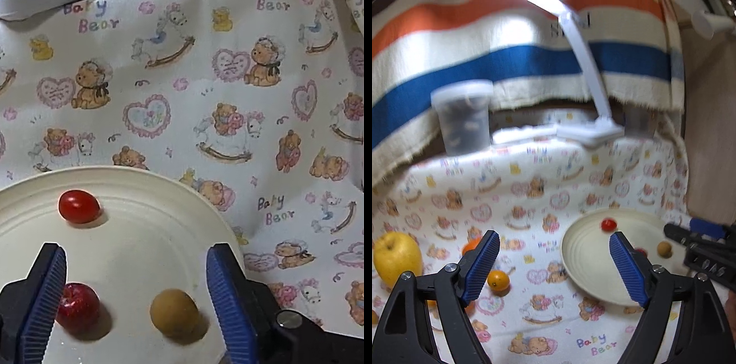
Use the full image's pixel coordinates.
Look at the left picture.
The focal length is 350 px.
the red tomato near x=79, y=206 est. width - 3.0 cm.
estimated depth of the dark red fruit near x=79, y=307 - 16.3 cm.
